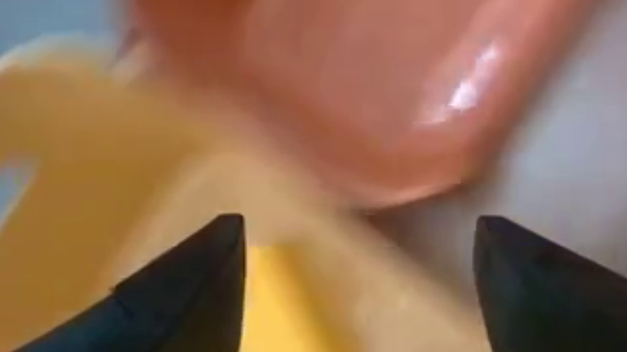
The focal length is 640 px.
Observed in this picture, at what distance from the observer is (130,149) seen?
25.0 centimetres

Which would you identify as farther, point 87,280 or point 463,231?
point 87,280

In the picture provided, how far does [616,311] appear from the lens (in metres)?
0.071

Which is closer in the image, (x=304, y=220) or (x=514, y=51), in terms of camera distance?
(x=514, y=51)

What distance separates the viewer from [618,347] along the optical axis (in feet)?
0.220

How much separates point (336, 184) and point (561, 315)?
114mm

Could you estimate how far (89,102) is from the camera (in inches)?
8.42

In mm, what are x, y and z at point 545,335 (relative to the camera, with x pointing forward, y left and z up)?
(82, -30, -20)

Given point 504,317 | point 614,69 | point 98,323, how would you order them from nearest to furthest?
point 98,323 < point 504,317 < point 614,69

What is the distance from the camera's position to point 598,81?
0.240m

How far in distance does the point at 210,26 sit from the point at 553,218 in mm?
159

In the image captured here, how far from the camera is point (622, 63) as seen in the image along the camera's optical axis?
9.34 inches

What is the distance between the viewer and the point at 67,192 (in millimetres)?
243

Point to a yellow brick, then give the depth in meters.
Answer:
(289, 335), 0.243 meters

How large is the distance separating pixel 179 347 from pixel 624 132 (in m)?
0.217

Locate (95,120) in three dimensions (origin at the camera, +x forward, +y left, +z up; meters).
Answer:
(0.221, 0.077, 0.020)

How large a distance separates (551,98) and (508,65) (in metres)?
0.021

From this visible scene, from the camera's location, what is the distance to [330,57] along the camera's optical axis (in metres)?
0.272
